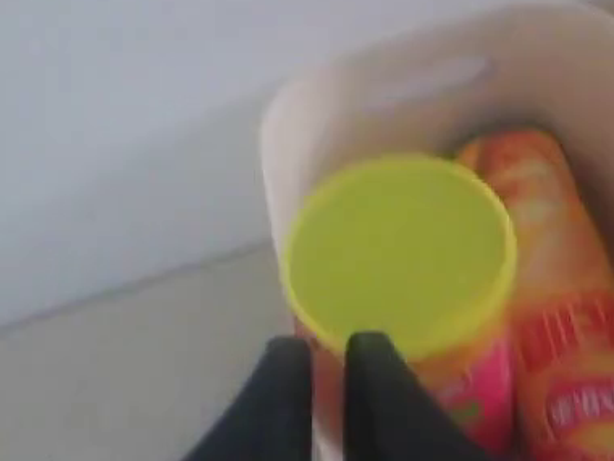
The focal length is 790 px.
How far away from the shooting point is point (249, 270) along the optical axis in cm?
50.3

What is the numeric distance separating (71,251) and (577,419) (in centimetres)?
30.3

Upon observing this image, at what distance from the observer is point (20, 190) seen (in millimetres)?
434

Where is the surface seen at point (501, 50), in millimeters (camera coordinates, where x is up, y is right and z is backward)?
(95, 103, -416)

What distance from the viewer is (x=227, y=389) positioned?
0.458 metres

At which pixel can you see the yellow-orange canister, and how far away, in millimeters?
(580, 361), 360 millimeters

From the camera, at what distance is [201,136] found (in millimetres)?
431

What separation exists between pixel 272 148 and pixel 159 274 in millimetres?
188

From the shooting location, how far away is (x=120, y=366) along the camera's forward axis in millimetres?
477

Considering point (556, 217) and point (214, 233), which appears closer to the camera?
point (556, 217)

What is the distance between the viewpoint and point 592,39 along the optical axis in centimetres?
37.4

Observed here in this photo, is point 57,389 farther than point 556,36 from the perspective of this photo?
Yes

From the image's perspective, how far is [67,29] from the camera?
361 mm

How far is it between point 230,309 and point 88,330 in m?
0.091

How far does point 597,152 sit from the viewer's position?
41.1 cm

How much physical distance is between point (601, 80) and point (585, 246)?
0.270 ft

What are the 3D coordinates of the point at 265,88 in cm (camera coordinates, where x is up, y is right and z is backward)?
(7.4, -2.1, -41.3)

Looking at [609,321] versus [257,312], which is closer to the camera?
[609,321]
